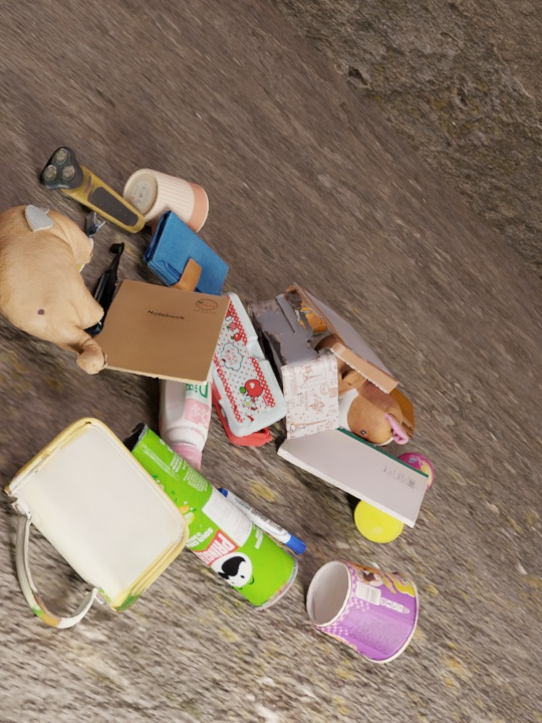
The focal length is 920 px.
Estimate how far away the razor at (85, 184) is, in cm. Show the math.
Edges: (51, 155), (137, 232)
Real size across the line of sight ≈ 15.8 cm
Size in the image = √((137 − 51)² + (232 − 155)²) = 115 px
Depth = focal length × real size ÷ size in the image = 920 × 15.8 ÷ 115 = 126.4 cm
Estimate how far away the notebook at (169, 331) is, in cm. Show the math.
Edges: (104, 321), (217, 342)
Real size across the line of sight ≈ 14.3 cm
Size in the image = √((217 − 104)² + (342 − 321)²) = 115 px
Depth = focal length × real size ÷ size in the image = 920 × 14.3 ÷ 115 = 114.4 cm
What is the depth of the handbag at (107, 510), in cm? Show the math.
Edges: (25, 599), (159, 485)
Real size across the line of sight ≈ 16.5 cm
Size in the image = √((159 − 25)² + (599 − 485)²) = 176 px
Depth = focal length × real size ÷ size in the image = 920 × 16.5 ÷ 176 = 86.2 cm
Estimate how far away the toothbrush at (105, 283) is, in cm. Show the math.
Edges: (123, 243), (88, 333)
Real size across the line of sight ≈ 12.4 cm
Size in the image = √((123 − 88)² + (333 − 243)²) = 97 px
Depth = focal length × real size ÷ size in the image = 920 × 12.4 ÷ 97 = 117.6 cm
